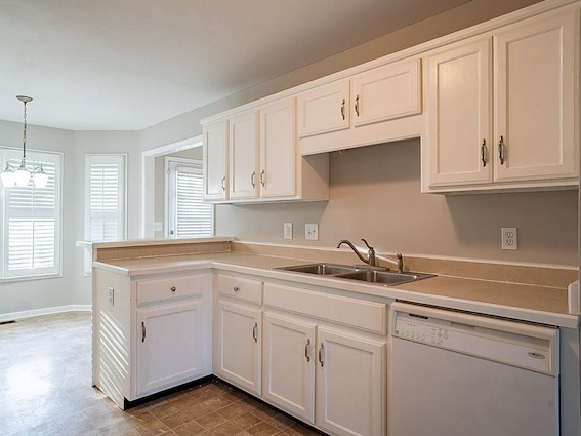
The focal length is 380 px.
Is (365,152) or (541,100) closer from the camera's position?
(541,100)

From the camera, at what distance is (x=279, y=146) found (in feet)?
9.03

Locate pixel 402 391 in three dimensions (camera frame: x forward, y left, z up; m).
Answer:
(1.71, -0.50, -0.78)

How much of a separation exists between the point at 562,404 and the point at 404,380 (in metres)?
0.58

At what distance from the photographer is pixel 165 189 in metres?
5.22

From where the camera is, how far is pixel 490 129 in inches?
68.3

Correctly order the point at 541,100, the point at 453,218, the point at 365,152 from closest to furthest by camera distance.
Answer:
1. the point at 541,100
2. the point at 453,218
3. the point at 365,152

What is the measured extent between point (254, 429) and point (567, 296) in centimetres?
177

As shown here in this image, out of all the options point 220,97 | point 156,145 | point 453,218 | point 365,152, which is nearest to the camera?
point 453,218

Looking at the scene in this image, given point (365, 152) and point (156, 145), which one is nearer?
point (365, 152)

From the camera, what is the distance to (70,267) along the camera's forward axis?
5203 mm

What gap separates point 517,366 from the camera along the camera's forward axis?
1.39 metres

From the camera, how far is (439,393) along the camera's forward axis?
1590 millimetres

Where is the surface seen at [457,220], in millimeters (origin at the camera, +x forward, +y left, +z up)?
(2160, -947, -12)

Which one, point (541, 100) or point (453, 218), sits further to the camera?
point (453, 218)

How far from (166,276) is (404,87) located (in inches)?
74.8

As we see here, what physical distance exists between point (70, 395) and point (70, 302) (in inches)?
117

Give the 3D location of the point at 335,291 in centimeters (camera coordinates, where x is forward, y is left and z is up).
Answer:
(200, -24, -39)

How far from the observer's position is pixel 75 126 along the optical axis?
5.00m

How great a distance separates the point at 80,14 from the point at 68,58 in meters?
0.80

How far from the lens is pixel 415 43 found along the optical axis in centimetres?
239

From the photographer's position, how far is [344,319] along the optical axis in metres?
1.95

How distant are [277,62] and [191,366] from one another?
7.87 ft
